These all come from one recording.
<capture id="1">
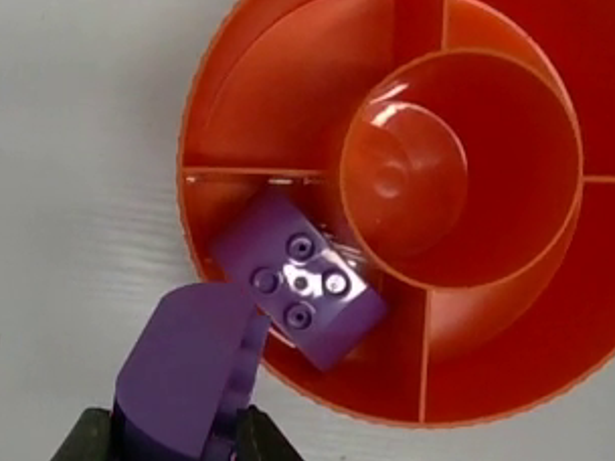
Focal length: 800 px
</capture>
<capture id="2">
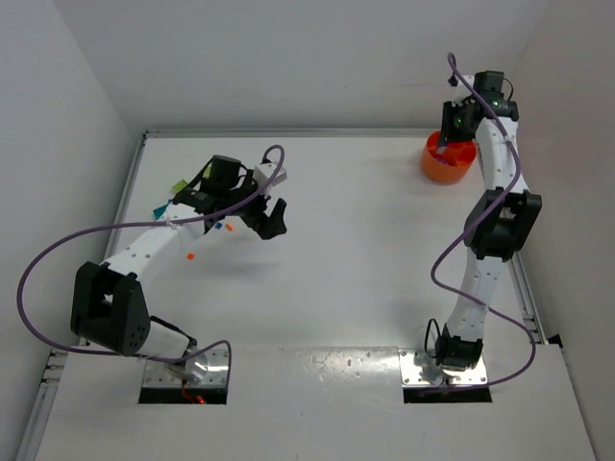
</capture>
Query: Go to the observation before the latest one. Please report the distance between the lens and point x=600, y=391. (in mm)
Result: The depth is 341 mm.
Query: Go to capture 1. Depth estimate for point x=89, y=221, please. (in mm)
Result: Estimated at 318 mm.
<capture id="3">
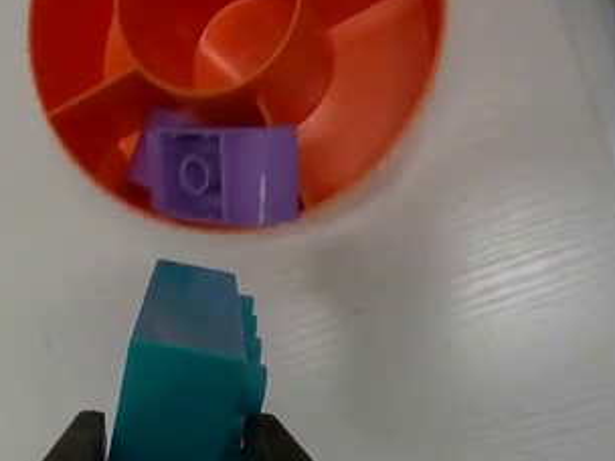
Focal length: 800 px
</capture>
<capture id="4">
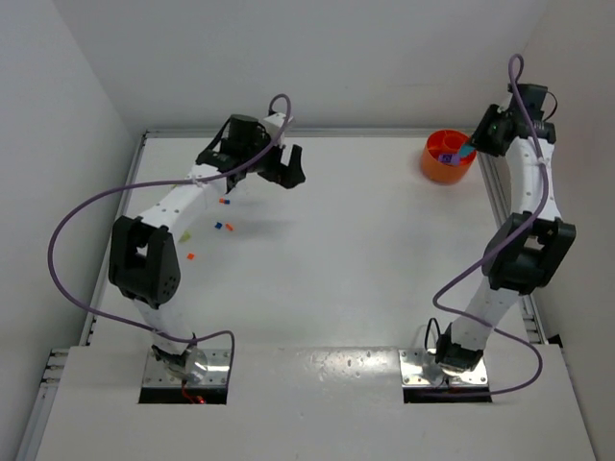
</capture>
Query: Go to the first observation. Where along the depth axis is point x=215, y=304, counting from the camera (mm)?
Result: I'd estimate 154 mm.
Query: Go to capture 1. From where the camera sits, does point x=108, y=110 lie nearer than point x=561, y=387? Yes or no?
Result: no
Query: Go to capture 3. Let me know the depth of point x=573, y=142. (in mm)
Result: Its depth is about 357 mm.
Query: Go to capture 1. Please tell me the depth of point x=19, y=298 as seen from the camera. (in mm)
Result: Maybe 316 mm.
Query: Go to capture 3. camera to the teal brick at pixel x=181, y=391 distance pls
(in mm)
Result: The depth is 125 mm.
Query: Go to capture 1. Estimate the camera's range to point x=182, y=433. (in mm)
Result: It's roughly 124 mm from the lens.
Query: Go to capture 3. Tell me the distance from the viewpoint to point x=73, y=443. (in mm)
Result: It's 115 mm away.
